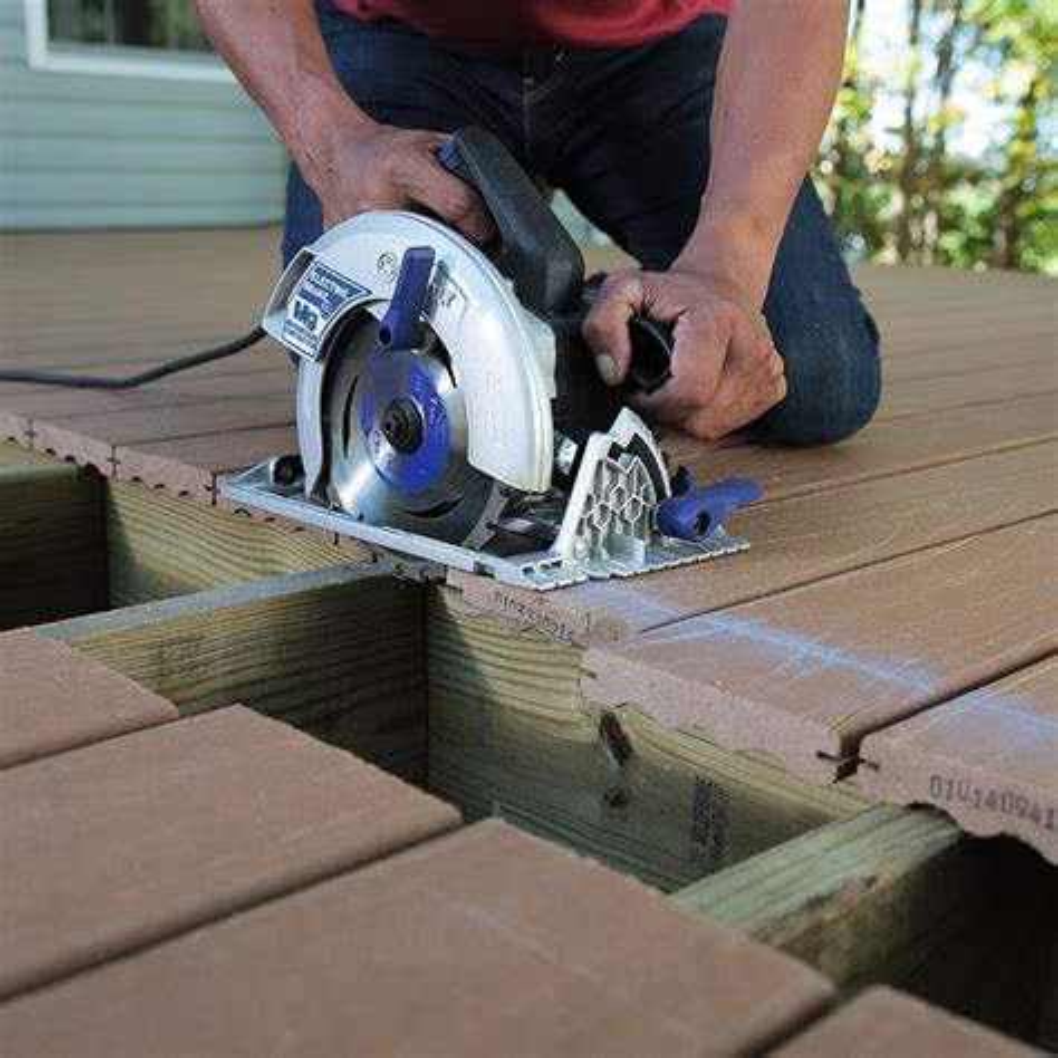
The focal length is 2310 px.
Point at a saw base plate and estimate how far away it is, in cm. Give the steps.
Position in the image: (445, 554)
Edges: (222, 492), (744, 550)
Apparent size = √((744 - 222)² + (550 - 492)²) = 525 px
Physical size ≈ 27.1 cm
Depth = focal length · physical size / apparent size = 2310 · 27.1 / 525 = 119.2 cm
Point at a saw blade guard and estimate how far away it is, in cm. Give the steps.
Position in the image: (454, 320)
Edges: (295, 257), (552, 425)
Apparent size = √((552 - 295)² + (425 - 257)²) = 307 px
Physical size ≈ 15.0 cm
Depth = focal length · physical size / apparent size = 2310 · 15.0 / 307 = 112.9 cm
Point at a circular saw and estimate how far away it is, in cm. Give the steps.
Position in the image: (474, 402)
Edges: (300, 255), (679, 563)
Apparent size = √((679 - 300)² + (563 - 255)²) = 488 px
Physical size ≈ 24.7 cm
Depth = focal length · physical size / apparent size = 2310 · 24.7 / 488 = 116.9 cm
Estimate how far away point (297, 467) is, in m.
1.282
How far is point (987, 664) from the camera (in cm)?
106.6
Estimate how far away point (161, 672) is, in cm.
110.8
